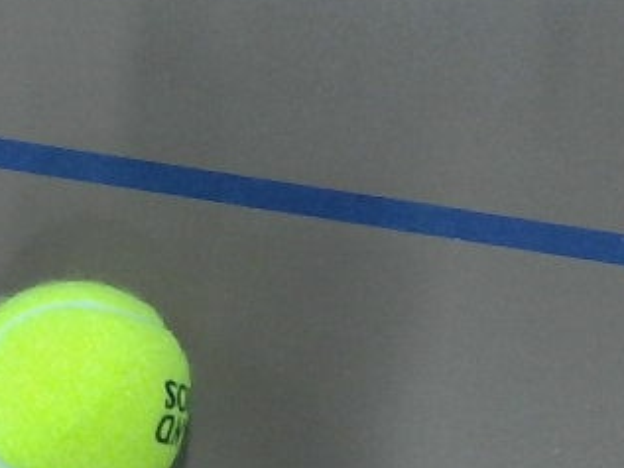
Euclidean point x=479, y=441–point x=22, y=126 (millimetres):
182
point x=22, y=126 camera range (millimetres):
301
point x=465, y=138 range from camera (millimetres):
294
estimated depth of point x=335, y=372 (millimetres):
300
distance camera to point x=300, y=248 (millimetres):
298
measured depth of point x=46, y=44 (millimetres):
299
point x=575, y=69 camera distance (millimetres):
291
